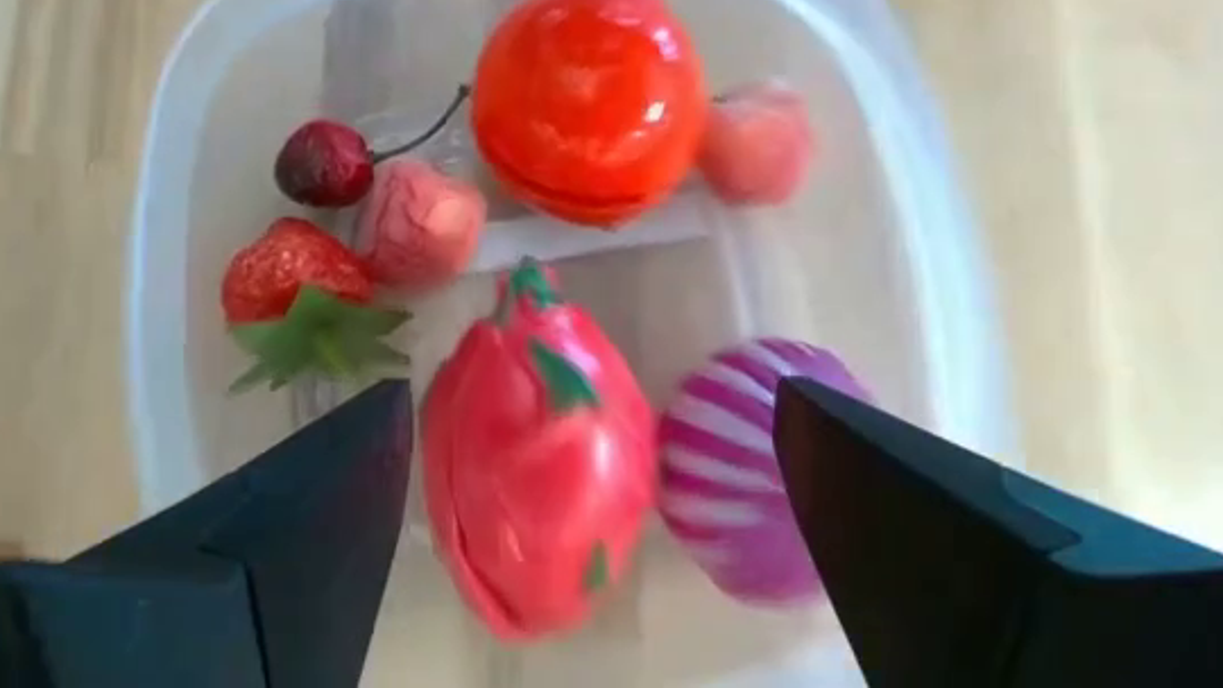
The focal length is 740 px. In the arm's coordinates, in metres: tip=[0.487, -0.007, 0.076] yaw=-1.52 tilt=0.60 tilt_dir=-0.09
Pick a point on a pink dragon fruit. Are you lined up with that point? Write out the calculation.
Pink dragon fruit: pixel (535, 446)
Going straight down, the gripper lands at: (581, 418)
Error right in the picture ≈ -0.007 m
Error up in the picture ≈ -0.005 m
Picture right, in the arm's axes = (cos(yaw), sin(yaw)) = (cos(-1.52), sin(-1.52)) = (0.051, -0.999)
Picture up, in the arm's axes = (-sin(yaw), cos(yaw)) = (0.999, 0.051)
Move = error right · picture right + error up · picture up = -0.007 · (0.051, -0.999) + (-0.005) · (0.999, 0.051) = (-0.005, 0.007) m
Goal = tip + move = (0.487, -0.007) + (-0.005, 0.007) = (0.482, 0.000) m
Distance to move = √((-0.005)² + 0.007²) = 0.009 m
Lined up (within 0.02 m)? 0.009 < 0.02, so yes
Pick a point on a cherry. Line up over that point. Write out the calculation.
Cherry: pixel (331, 161)
Going straight down, the gripper lands at: (581, 418)
Error right in the picture ≈ -0.051 m
Error up in the picture ≈ 0.059 m
Picture right, in the arm's axes = (cos(yaw), sin(yaw)) = (cos(-1.52), sin(-1.52)) = (0.051, -0.999)
Picture up, in the arm's axes = (-sin(yaw), cos(yaw)) = (0.999, 0.051)
Move = error right · picture right + error up · picture up = -0.051 · (0.051, -0.999) + 0.059 · (0.999, 0.051) = (0.056, 0.054) m
Goal = tip + move = (0.487, -0.007) + (0.056, 0.054) = (0.543, 0.047) m
Distance to move = √(0.056² + 0.054²) = 0.078 m
Lined up to begin with (within 0.02 m)? 0.078 ≥ 0.02, so no
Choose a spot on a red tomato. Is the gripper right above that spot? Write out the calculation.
Red tomato: pixel (589, 66)
Going straight down, the gripper lands at: (581, 418)
Error right in the picture ≈ 0.004 m
Error up in the picture ≈ 0.072 m
Picture right, in the arm's axes = (cos(yaw), sin(yaw)) = (cos(-1.52), sin(-1.52)) = (0.051, -0.999)
Picture up, in the arm's axes = (-sin(yaw), cos(yaw)) = (0.999, 0.051)
Move = error right · picture right + error up · picture up = 0.004 · (0.051, -0.999) + 0.072 · (0.999, 0.051) = (0.072, 0.000) m
Goal = tip + move = (0.487, -0.007) + (0.072, 0.000) = (0.559, -0.007) m
Distance to move = √(0.072² + 0.000²) = 0.072 m
Lined up (within 0.02 m)? 0.072 ≥ 0.02, so no
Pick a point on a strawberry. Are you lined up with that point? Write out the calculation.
Strawberry: pixel (297, 286)
Going straight down, the gripper lands at: (581, 418)
Error right in the picture ≈ -0.056 m
Error up in the picture ≈ 0.029 m
Picture right, in the arm's axes = (cos(yaw), sin(yaw)) = (cos(-1.52), sin(-1.52)) = (0.051, -0.999)
Picture up, in the arm's axes = (-sin(yaw), cos(yaw)) = (0.999, 0.051)
Move = error right · picture right + error up · picture up = -0.056 · (0.051, -0.999) + 0.029 · (0.999, 0.051) = (0.026, 0.057) m
Goal = tip + move = (0.487, -0.007) + (0.026, 0.057) = (0.513, 0.050) m
Distance to move = √(0.026² + 0.057²) = 0.063 m
Lined up (within 0.02 m)? 0.063 ≥ 0.02, so no
